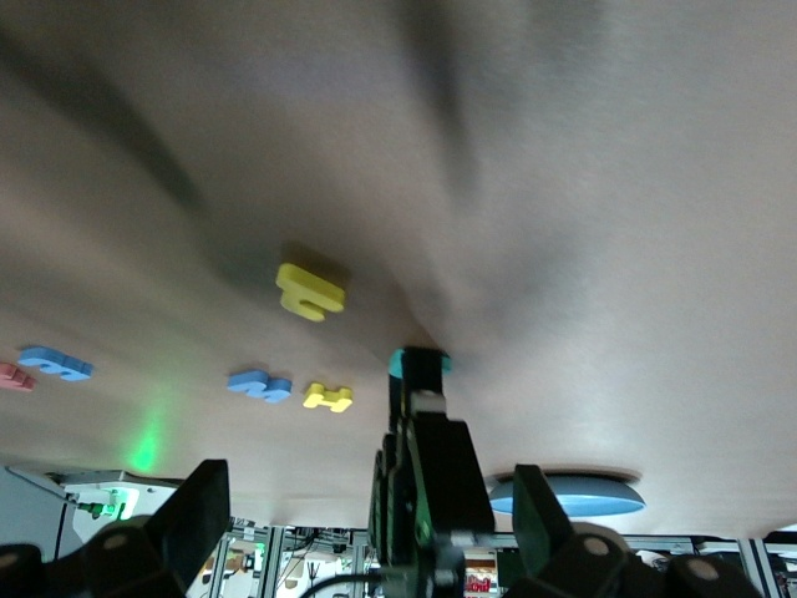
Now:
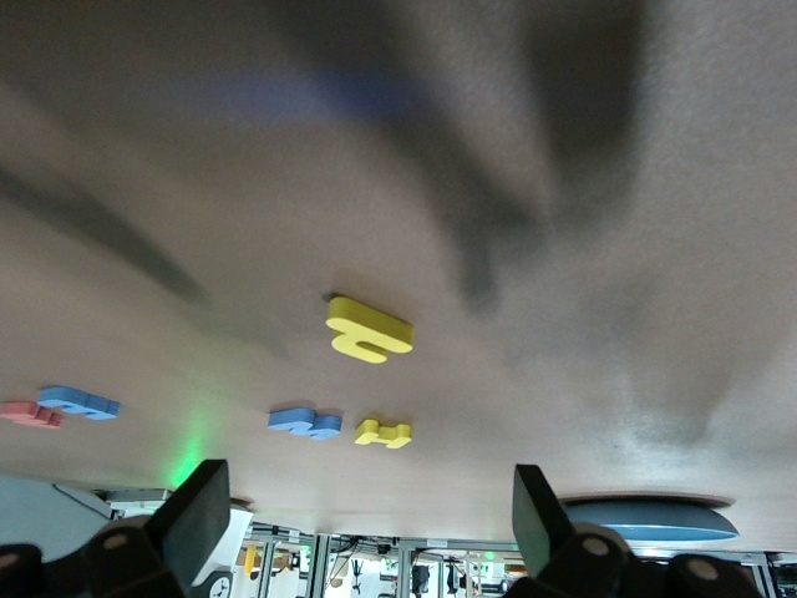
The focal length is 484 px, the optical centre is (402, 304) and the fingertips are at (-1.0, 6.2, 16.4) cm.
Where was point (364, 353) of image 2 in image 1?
[306, 311]
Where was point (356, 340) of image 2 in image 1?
[299, 299]
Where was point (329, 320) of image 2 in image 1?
[278, 280]
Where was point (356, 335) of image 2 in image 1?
[299, 294]
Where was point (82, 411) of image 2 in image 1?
[58, 371]
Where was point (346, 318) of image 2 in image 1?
[291, 279]
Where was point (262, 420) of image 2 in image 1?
[221, 382]
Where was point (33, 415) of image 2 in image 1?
[9, 376]
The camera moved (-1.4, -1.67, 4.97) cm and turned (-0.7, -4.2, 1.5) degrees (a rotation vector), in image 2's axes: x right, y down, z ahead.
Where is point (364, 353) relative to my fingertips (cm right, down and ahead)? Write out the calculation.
Same point in image 1: (306, 311)
Lens distortion: small
With the camera's turn undone = (306, 311) rotated by (0.7, 4.2, -1.5) degrees = (343, 307)
Disparity in y = 307 - 353 = -46 px
Pixels from centre = 307 - 304 = 3 px
Depth = (focal length * move down - pixels from centre * move ahead) / disparity = (484 * (-1.67) - 3 * 4.97) / (-46) = (-808.28 - 14.91) / (-46) = -823.19 / (-46) = 17.9 cm
Right of the camera = (x - centre x) * depth / focal length = (364 - 402) * 17.9 / 484 = -1.4 cm
Down from the camera = (y - centre y) * depth / focal length = (353 - 304) * 17.9 / 484 = 1.8 cm
From the fingertips = (right, down, depth) - fingertips = (-1.4, 1.8, 17.9) - (-1.0, 6.2, 16.4) = (-0.4, -4.4, 1.5) cm
Between the fingers? no
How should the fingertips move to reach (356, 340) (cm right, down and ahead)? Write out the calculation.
Same point in image 1: (299, 299)
Lens distortion: small
With the camera's turn undone = (299, 299) rotated by (0.7, 4.2, -1.5) degrees = (335, 295)
Disparity in y = 295 - 340 = -45 px
Pixels from centre = 295 - 304 = -9 px
Depth = (focal length * move down - pixels from centre * move ahead) / disparity = (484 * (-1.67) - (-9) * 4.97) / (-45) = (-808.28 - (-44.73)) / (-45) = -763.55 / (-45) = 17.0 cm
Right of the camera = (x - centre x) * depth / focal length = (356 - 402) * 17.0 / 484 = -1.6 cm
Down from the camera = (y - centre y) * depth / focal length = (340 - 304) * 17.0 / 484 = 1.3 cm
From the fingertips = (right, down, depth) - fingertips = (-1.6, 1.3, 17.0) - (-1.0, 6.2, 16.4) = (-0.6, -4.9, 0.6) cm
Between the fingers? no
